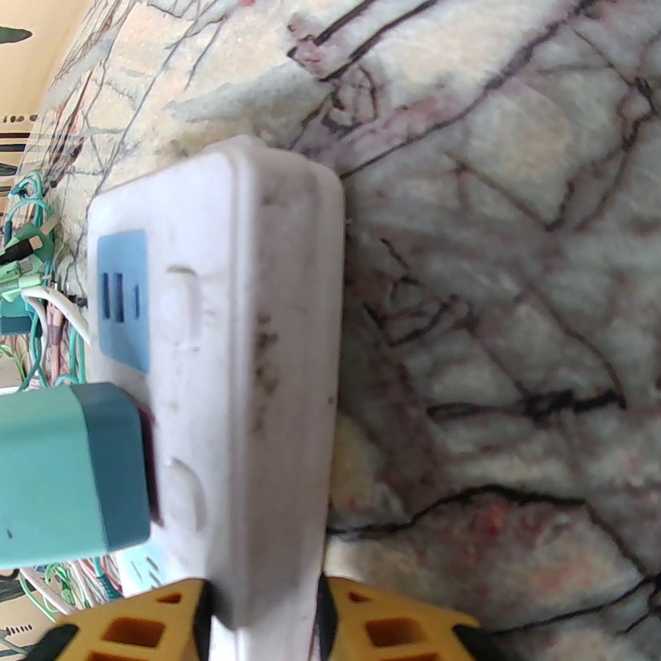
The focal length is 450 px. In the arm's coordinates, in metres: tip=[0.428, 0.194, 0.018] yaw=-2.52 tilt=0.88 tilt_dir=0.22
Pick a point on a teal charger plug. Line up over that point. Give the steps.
Teal charger plug: pixel (50, 463)
Going straight down, the gripper lands at: (281, 560)
Gap right in the image: about -0.033 m
Gap up in the image: about 0.023 m
Image right, in the arm's axes = (cos(yaw), sin(yaw)) = (cos(-2.52), sin(-2.52)) = (-0.813, -0.582)
Image up, in the arm's axes = (-sin(yaw), cos(yaw)) = (0.582, -0.813)
Move = gap right * image right + gap up * image up = -0.033 * (-0.813, -0.582) + 0.023 * (0.582, -0.813) = (0.040, 0.001) m
New position = tip + move = (0.428, 0.194) + (0.040, 0.001) = (0.468, 0.195) m
Length of the move = sqrt(0.040^2 + 0.001^2) = 0.040 m
Lined up before the move (within 0.02 m)? 0.040 >= 0.02, so no
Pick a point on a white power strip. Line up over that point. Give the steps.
White power strip: pixel (217, 255)
Going straight down, the gripper lands at: (281, 560)
Gap right in the image: about -0.004 m
Gap up in the image: about 0.065 m
Image right, in the arm's axes = (cos(yaw), sin(yaw)) = (cos(-2.52), sin(-2.52)) = (-0.813, -0.582)
Image up, in the arm's axes = (-sin(yaw), cos(yaw)) = (0.582, -0.813)
Move = gap right * image right + gap up * image up = -0.004 * (-0.813, -0.582) + 0.065 * (0.582, -0.813) = (0.041, -0.051) m
New position = tip + move = (0.428, 0.194) + (0.041, -0.051) = (0.469, 0.143) m
Length of the move = sqrt(0.041^2 + (-0.051)^2) = 0.065 m
Lined up before the move (within 0.02 m)? 0.065 >= 0.02, so no
